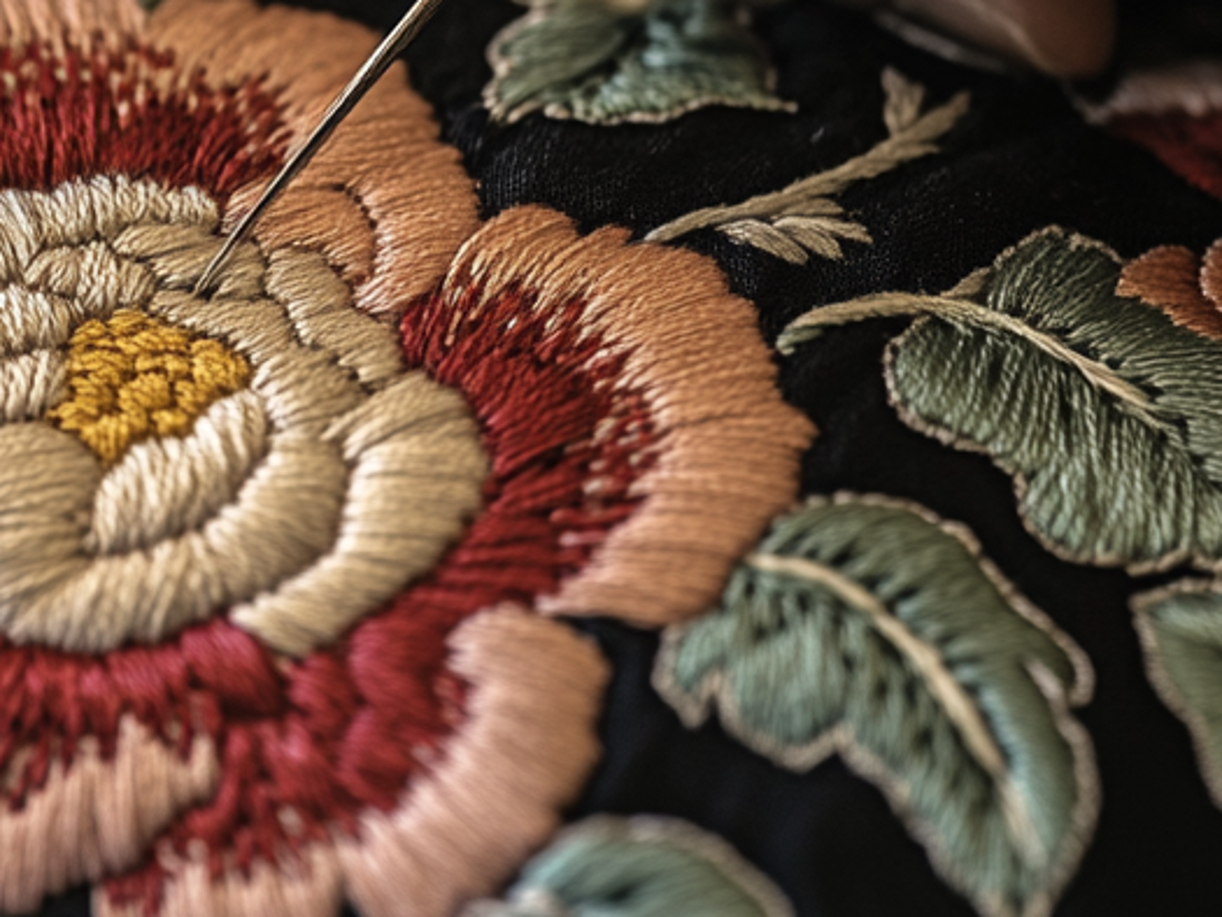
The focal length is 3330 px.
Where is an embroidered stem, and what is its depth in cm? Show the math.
Pixel: (969, 317)
Edges: (801, 313), (1153, 399)
Apparent size = √((1153 - 801)² + (399 - 313)²) = 362 px
True size ≈ 2.1 cm
Distance from the camera = focal length · true size / apparent size = 3330 · 2.1 / 362 = 19.3 cm
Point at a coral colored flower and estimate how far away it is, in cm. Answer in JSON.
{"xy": [89, 485], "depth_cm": 18.5}
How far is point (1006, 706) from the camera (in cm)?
17.0
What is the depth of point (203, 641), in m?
0.179
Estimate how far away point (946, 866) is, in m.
0.165
